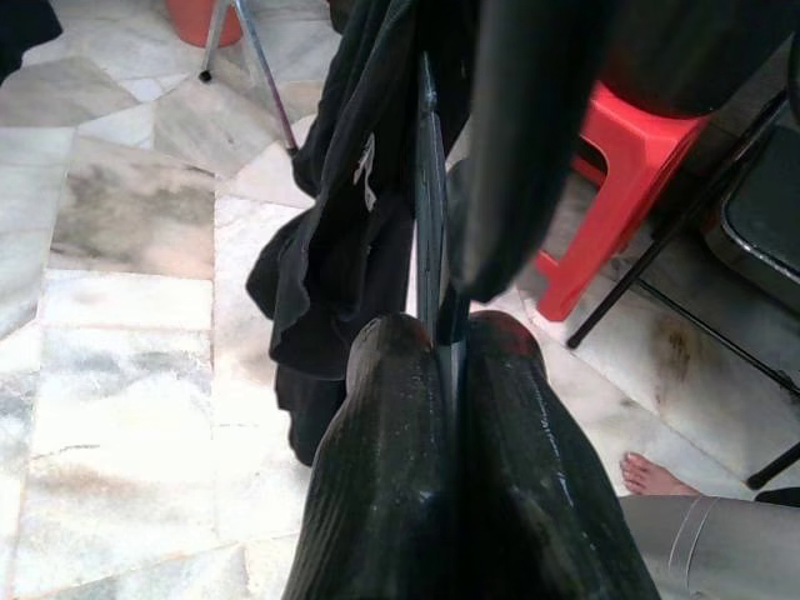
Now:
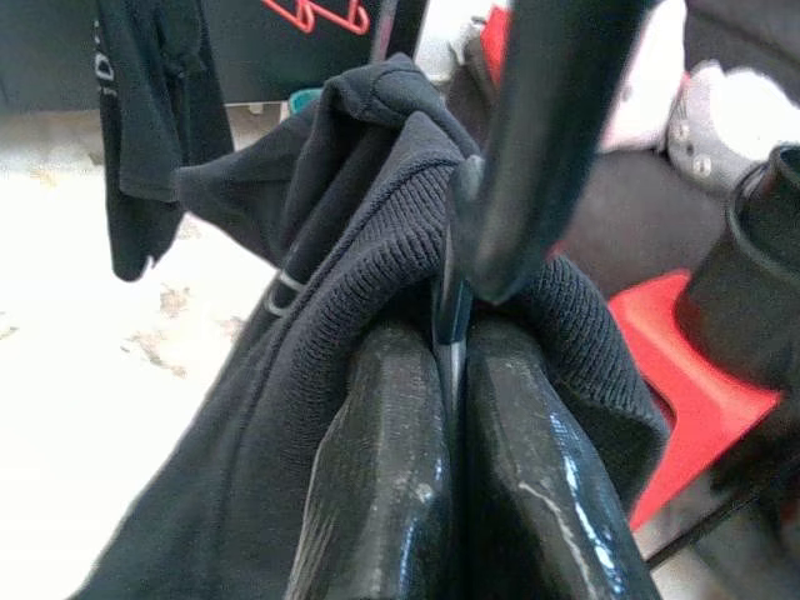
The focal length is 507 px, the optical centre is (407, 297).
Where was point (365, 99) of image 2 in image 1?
moved
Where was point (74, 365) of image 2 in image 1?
[19, 270]
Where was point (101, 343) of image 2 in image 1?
[38, 242]
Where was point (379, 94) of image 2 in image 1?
moved
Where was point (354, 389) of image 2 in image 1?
on the gripper
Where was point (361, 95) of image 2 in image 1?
moved
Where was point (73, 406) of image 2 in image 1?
[35, 307]
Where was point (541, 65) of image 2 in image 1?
on the gripper
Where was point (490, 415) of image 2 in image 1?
on the gripper
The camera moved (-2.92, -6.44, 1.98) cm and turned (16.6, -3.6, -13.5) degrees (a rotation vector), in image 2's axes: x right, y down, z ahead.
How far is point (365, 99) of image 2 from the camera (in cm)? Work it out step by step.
In image 1: it moved, so can't triangulate
Estimated depth ~ 15.3 cm
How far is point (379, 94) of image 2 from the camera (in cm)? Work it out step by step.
In image 1: it moved, so can't triangulate
Estimated depth ~ 15.0 cm
